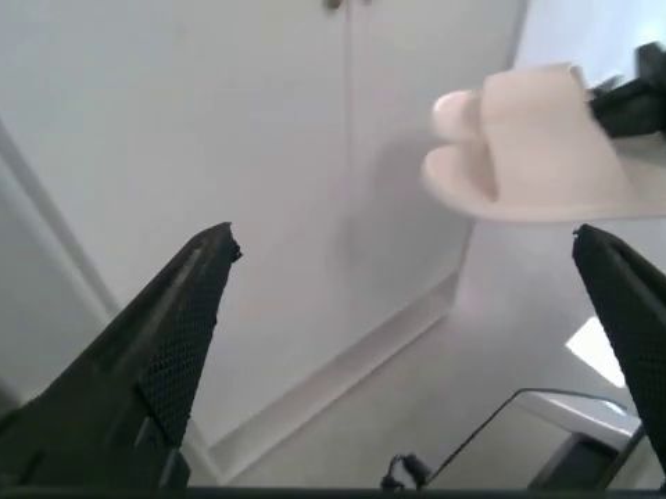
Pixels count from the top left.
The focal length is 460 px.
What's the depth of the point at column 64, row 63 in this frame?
That's 13.7 in.

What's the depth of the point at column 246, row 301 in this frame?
That's 23.4 in.

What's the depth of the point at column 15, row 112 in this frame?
That's 13.6 in.

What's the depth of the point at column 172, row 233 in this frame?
That's 19.0 in.

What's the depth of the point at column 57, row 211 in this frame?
That's 15.9 in.

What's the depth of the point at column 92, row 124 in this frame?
That's 14.9 in.

